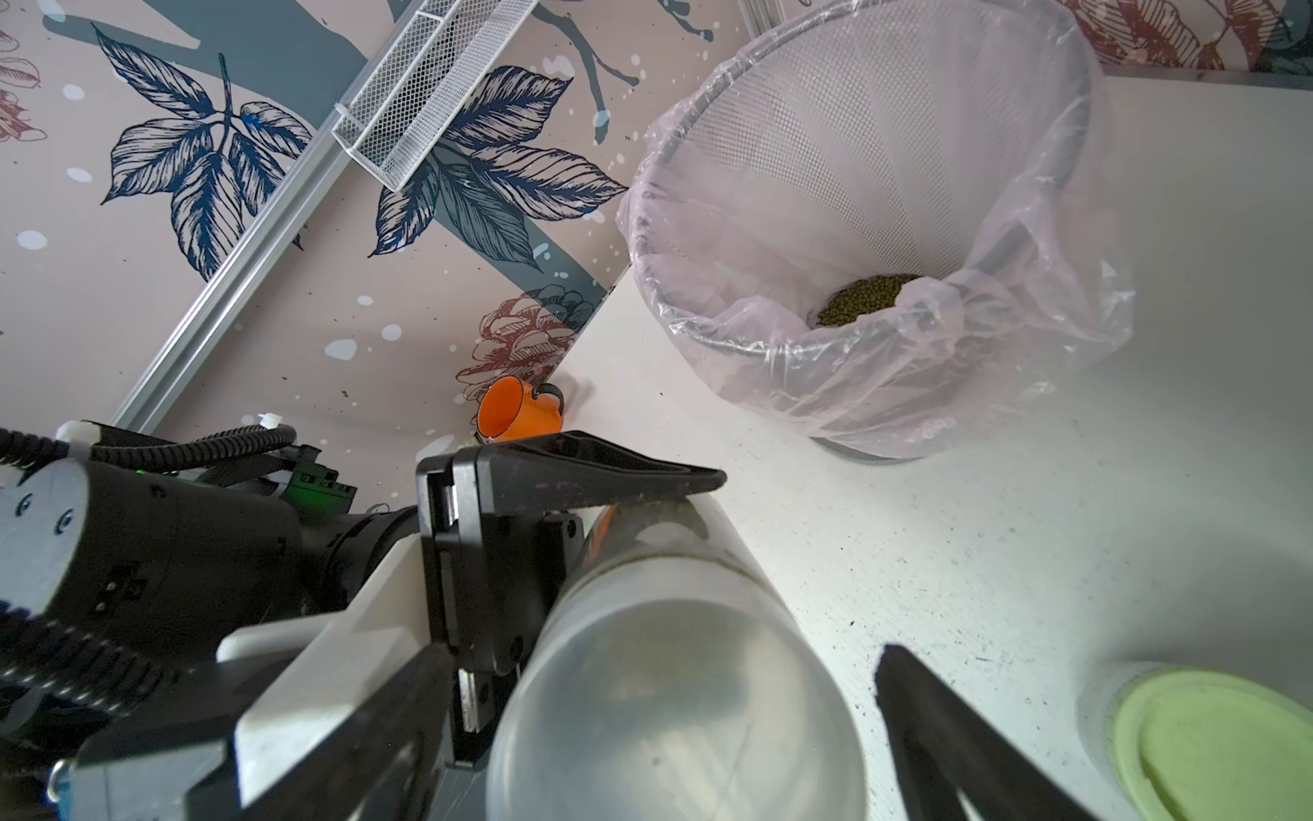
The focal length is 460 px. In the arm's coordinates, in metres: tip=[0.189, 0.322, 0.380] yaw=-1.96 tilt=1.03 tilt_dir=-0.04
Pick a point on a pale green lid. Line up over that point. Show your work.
Pale green lid: pixel (1187, 742)
Where the gripper would land: (661, 668)
Gap right in the image ≈ 0.137 m
Gap up in the image ≈ -0.026 m
Image right, in the arm's axes = (cos(yaw), sin(yaw)) = (cos(-1.96), sin(-1.96)) = (-0.379, -0.925)
Image up, in the arm's axes = (-sin(yaw), cos(yaw)) = (0.925, -0.379)
Move = gap right × image right + gap up × image up = 0.137 × (-0.379, -0.925) + (-0.026) × (0.925, -0.379) = (-0.076, -0.117) m
Target = tip + move = (0.189, 0.322) + (-0.076, -0.117) = (0.113, 0.205) m
Distance to move = √((-0.076)² + (-0.117)²) = 0.140 m
Already lined up (within 0.02 m)? 0.140 ≥ 0.02, so no
